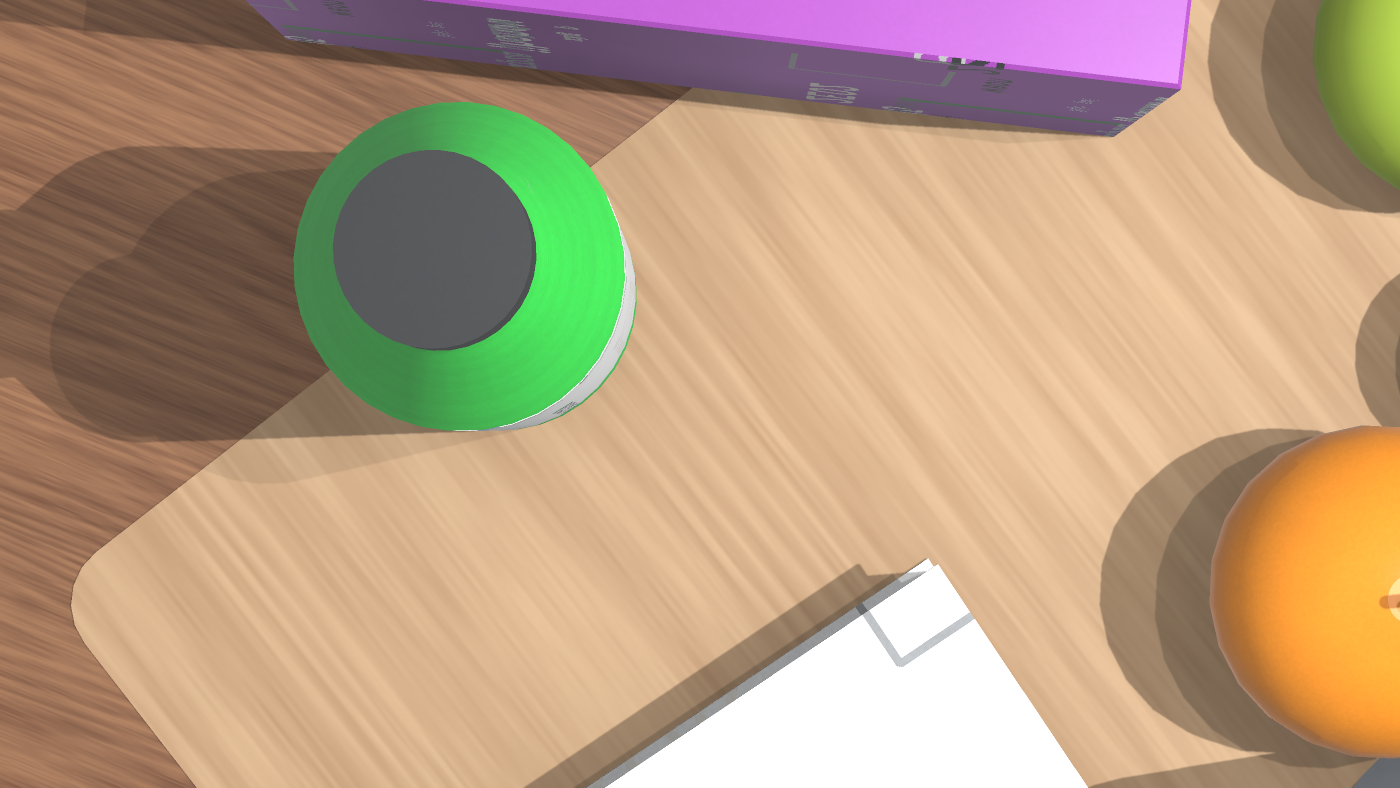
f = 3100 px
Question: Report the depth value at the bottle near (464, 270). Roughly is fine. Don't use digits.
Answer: Forty-seven centimetres

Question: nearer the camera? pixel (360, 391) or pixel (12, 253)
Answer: Pixel (360, 391)

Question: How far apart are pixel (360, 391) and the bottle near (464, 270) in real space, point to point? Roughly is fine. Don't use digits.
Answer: Five centimetres

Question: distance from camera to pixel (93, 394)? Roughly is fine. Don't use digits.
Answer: Sixty-three centimetres

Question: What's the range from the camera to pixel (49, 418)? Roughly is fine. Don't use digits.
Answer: Sixty-three centimetres

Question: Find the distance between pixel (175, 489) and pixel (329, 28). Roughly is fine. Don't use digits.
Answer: Ten centimetres

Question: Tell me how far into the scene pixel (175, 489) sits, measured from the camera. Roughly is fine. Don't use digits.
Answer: Sixty-three centimetres

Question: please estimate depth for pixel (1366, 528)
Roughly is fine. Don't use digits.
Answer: Fifty-seven centimetres

